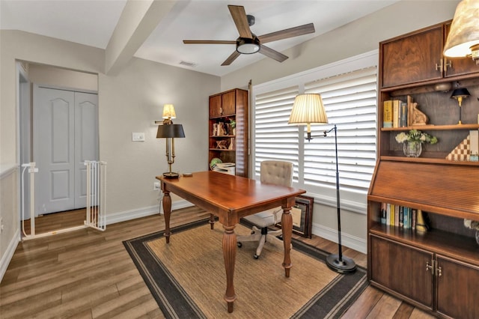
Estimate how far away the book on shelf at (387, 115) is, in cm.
210.9
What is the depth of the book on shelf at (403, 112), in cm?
204.7
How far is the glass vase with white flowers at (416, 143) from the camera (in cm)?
203.3
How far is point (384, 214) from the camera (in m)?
2.117
